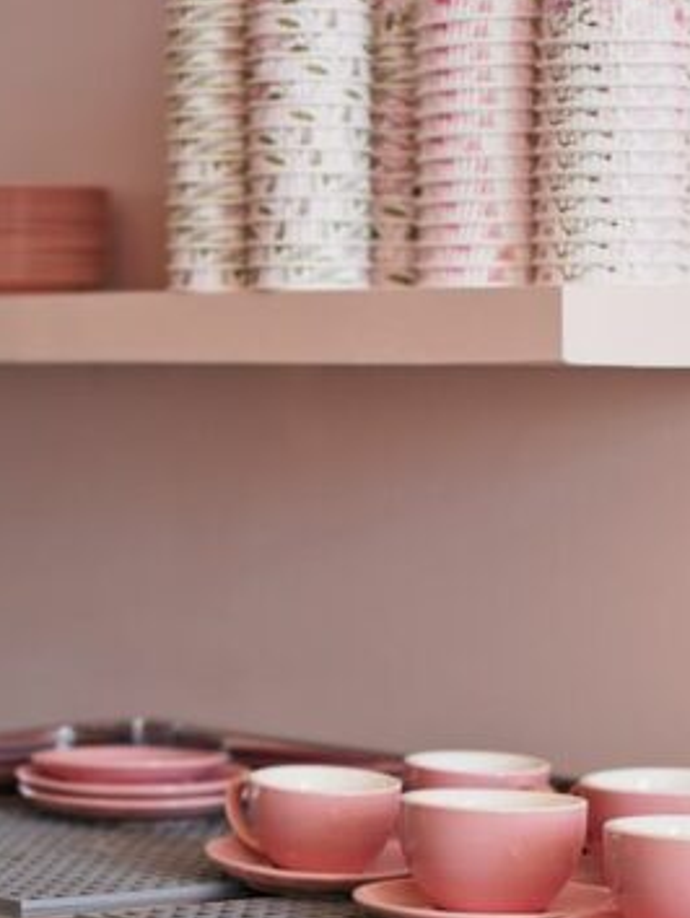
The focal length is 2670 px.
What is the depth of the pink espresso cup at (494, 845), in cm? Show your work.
Edges: (401, 845), (585, 845)
Physical size ~ 8.1 cm
Size in pixels = 585 - 401 = 184 px
Distance = focal length * physical size / size in pixels = 2670 * 8.1 / 184 = 117.5 cm
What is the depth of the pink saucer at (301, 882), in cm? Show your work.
Edges: (207, 860), (405, 871)
Physical size ~ 9.5 cm
Size in pixels = sqrt((405 - 207)**2 + (871 - 860)**2) = 198 px
Distance = focal length * physical size / size in pixels = 2670 * 9.5 / 198 = 128.1 cm
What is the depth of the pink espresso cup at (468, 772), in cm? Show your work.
Edges: (403, 769), (550, 770)
Physical size ~ 7.5 cm
Size in pixels = sqrt((550 - 403)**2 + (770 - 769)**2) = 147 px
Distance = focal length * physical size / size in pixels = 2670 * 7.5 / 147 = 136.2 cm
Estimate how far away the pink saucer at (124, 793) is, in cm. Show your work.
Edges: (16, 788), (229, 790)
Physical size ~ 11.9 cm
Size in pixels = sqrt((229 - 16)**2 + (790 - 788)**2) = 213 px
Distance = focal length * physical size / size in pixels = 2670 * 11.9 / 213 = 149.2 cm
